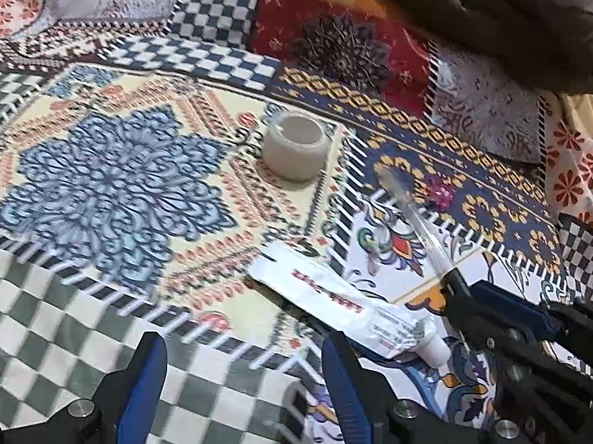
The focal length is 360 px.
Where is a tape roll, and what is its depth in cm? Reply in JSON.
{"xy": [297, 145], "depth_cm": 18.0}
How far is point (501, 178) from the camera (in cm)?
24.7
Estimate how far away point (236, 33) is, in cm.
34.2
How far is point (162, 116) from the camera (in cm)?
21.5
